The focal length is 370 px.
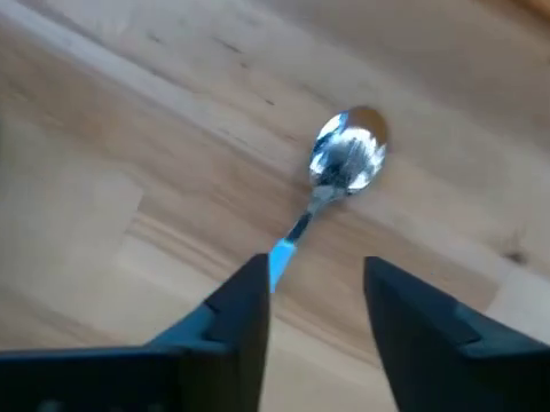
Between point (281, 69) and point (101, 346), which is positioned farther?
point (101, 346)

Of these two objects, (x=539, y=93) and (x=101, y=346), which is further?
(x=101, y=346)

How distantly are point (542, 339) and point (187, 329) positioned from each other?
186 mm

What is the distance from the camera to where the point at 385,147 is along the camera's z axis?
0.164 meters

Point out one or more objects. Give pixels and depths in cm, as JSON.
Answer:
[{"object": "light blue-handled spoon", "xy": [347, 151], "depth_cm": 16.5}]

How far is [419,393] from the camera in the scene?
0.071 m

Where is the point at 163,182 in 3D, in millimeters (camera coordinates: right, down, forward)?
(-51, -11, 174)

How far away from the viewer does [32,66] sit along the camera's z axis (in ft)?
0.559

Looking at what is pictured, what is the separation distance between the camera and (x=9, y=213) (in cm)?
18.1

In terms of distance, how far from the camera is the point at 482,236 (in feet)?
0.548

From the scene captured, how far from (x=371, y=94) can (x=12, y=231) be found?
18.1 cm

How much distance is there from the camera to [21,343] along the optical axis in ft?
0.627

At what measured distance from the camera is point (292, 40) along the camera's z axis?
161 millimetres

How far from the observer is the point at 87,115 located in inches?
6.77

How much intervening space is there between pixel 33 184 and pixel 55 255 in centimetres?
3.5

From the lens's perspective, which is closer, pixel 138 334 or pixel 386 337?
pixel 386 337

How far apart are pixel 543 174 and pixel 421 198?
0.183 ft

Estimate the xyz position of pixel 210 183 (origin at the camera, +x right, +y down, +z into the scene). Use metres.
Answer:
(-0.030, -0.010, 0.173)
